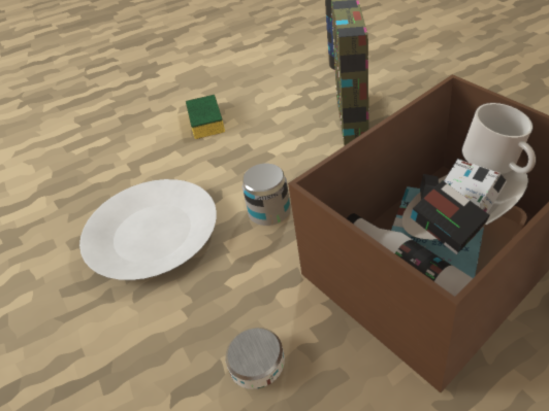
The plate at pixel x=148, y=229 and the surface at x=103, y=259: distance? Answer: 9.8 cm
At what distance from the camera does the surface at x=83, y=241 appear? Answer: 102.6 cm
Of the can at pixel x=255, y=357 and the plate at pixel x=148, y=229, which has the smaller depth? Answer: The can
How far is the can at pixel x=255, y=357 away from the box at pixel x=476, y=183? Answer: 42.2 cm
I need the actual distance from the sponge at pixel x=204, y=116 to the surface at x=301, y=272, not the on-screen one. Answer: 49.5 cm
